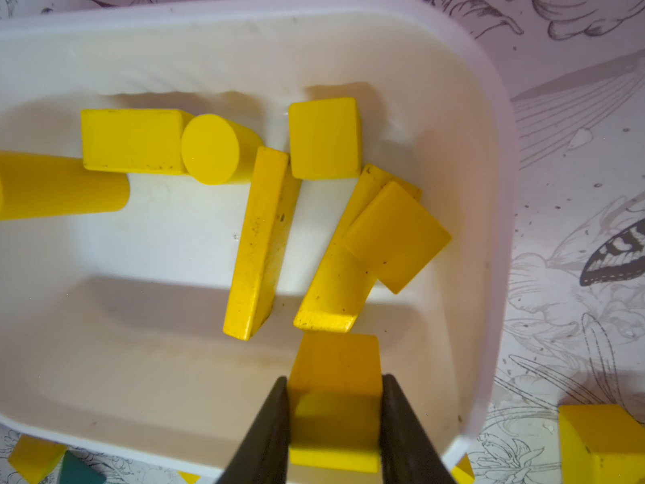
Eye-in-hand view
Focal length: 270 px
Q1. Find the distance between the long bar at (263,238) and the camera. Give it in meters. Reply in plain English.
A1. From the lens, the long bar at (263,238) is about 0.132 m away.

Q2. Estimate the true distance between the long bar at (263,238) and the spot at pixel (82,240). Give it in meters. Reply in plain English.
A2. A straight line from the long bar at (263,238) to the spot at pixel (82,240) would be 0.143 m long.

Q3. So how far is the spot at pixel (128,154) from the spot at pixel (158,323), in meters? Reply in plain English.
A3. In the real scene, the spot at pixel (128,154) and the spot at pixel (158,323) are separated by 0.104 m, point to point.

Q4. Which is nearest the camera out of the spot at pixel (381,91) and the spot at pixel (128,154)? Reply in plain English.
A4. Between the spot at pixel (381,91) and the spot at pixel (128,154), the one more in the foreground is the spot at pixel (381,91).

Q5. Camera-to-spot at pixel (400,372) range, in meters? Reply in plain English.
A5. From the lens, the spot at pixel (400,372) is about 0.140 m away.

